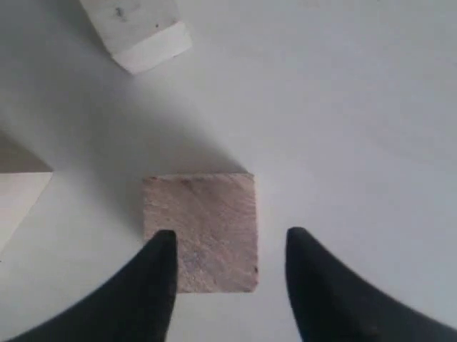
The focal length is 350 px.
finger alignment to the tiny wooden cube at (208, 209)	Left: 0.9 cm, then up: 0.0 cm
